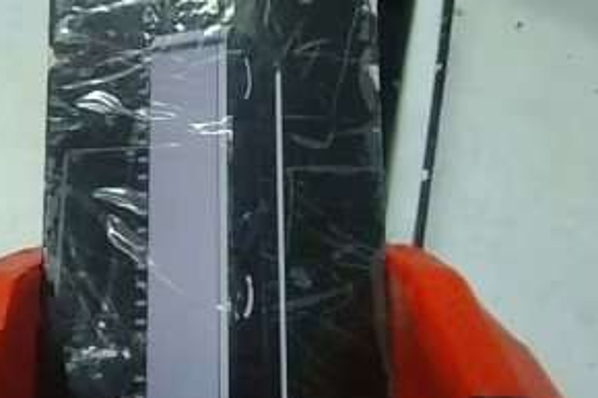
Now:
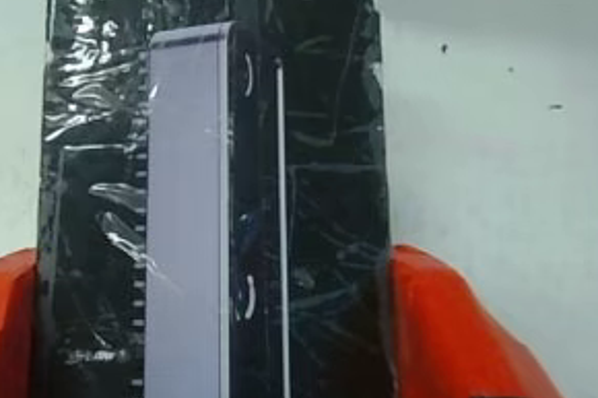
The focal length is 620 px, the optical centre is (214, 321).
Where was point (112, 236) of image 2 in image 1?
moved
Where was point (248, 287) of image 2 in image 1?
moved
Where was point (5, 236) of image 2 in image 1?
hidden
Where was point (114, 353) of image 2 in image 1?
moved
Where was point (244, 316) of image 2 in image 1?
moved
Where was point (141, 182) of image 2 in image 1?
moved
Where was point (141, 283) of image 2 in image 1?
moved
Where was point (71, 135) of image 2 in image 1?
moved
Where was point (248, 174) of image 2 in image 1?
moved
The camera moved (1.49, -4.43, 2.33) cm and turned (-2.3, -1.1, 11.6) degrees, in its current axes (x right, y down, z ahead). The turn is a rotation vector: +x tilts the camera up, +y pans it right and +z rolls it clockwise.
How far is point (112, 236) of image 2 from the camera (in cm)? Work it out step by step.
Same point in image 1: it moved, so can't triangulate
Depth ~ 10.5 cm
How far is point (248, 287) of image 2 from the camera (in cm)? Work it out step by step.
Same point in image 1: it moved, so can't triangulate
Depth ~ 10.3 cm
